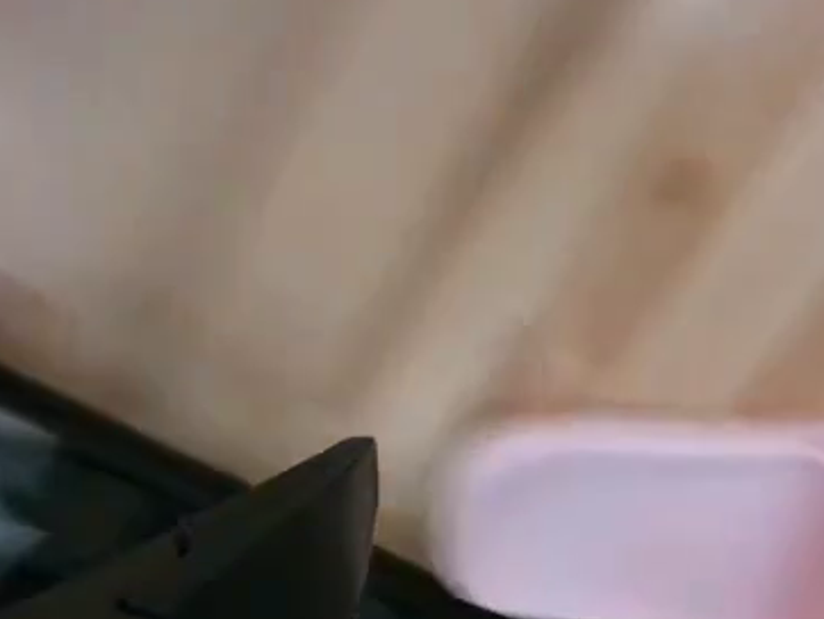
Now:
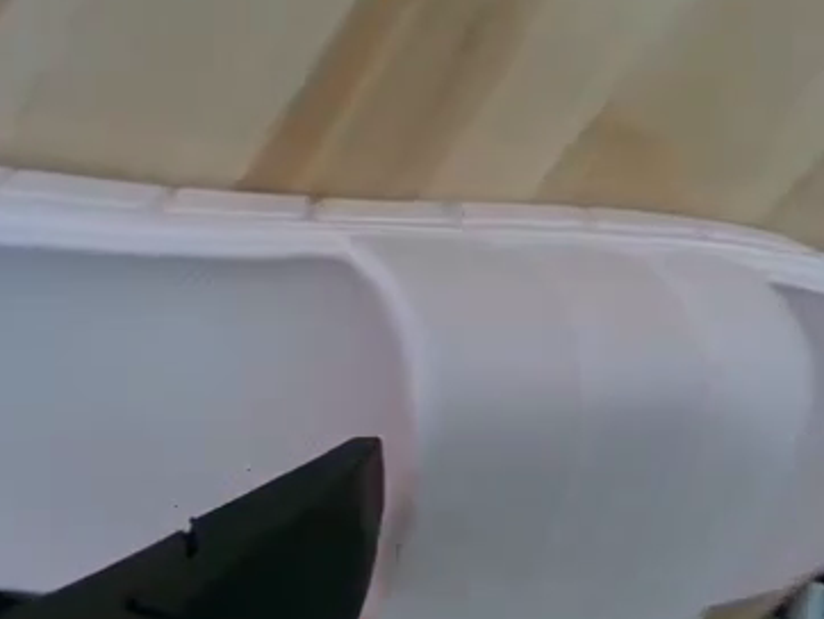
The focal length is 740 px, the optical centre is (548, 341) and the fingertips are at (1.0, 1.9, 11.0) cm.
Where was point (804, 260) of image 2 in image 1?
out of view
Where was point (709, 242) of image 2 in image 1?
out of view
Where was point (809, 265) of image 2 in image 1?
out of view
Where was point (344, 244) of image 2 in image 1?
[798, 445]
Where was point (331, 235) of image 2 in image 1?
[792, 442]
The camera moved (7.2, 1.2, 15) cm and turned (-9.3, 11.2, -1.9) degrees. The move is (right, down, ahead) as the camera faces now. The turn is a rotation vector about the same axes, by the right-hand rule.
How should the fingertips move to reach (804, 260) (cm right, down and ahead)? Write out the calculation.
In image 1: out of view, so can't triangulate
Estimated depth ≈ 15.3 cm
Right of the camera = (x - centre x) * depth / focal length = (804 - 548) * 15.3 / 740 = 5.3 cm
Down from the camera = (y - centre y) * depth / focal length = (260 - 341) * 15.3 / 740 = -1.7 cm
Offset = (right, down, depth) - fingertips = (5.3, -1.7, 15.3) - (1.0, 1.9, 11.0) = (4.3, -3.6, 4.3) cm
If I closed now, would that point be between the fingertips? no
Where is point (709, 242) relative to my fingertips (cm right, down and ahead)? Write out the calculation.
In image 1: out of view, so can't triangulate
Estimated depth ≈ 15.2 cm
Right of the camera = (x - centre x) * depth / focal length = (709 - 548) * 15.2 / 740 = 3.3 cm
Down from the camera = (y - centre y) * depth / focal length = (242 - 341) * 15.2 / 740 = -2.0 cm
Offset = (right, down, depth) - fingertips = (3.3, -2.0, 15.2) - (1.0, 1.9, 11.0) = (2.3, -3.9, 4.2) cm
If I closed now, would that point be between the fingertips? no
